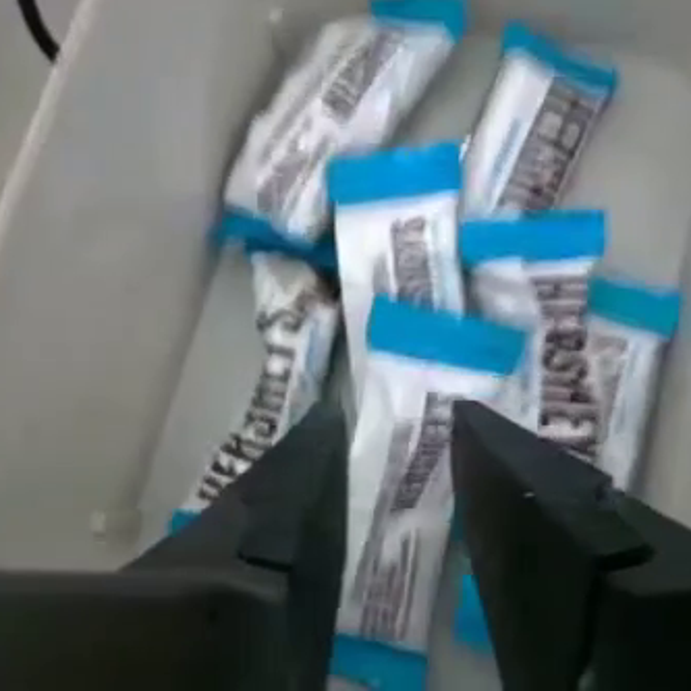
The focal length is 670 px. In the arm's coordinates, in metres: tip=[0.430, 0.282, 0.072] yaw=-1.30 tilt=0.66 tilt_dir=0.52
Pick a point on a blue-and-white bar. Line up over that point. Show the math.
Blue-and-white bar: at (399, 461)
Where the gripper would land: (420, 457)
Gap right in the image ≈ -0.004 m
Gap up in the image ≈ -0.001 m
Image right, in the arm's axes = (cos(yaw), sin(yaw)) = (cos(-1.30), sin(-1.30)) = (0.267, -0.964)
Image up, in the arm's axes = (-sin(yaw), cos(yaw)) = (0.964, 0.267)
Move = gap right · image right + gap up · image up = -0.004 · (0.267, -0.964) + (-0.001) · (0.964, 0.267) = (-0.002, 0.004) m
New position = tip + move = (0.430, 0.282) + (-0.002, 0.004) = (0.428, 0.286) m
Length of the move = √((-0.002)² + 0.004²) = 0.004 m
Lined up already (within 0.02 m)? 0.004 < 0.02, so yes
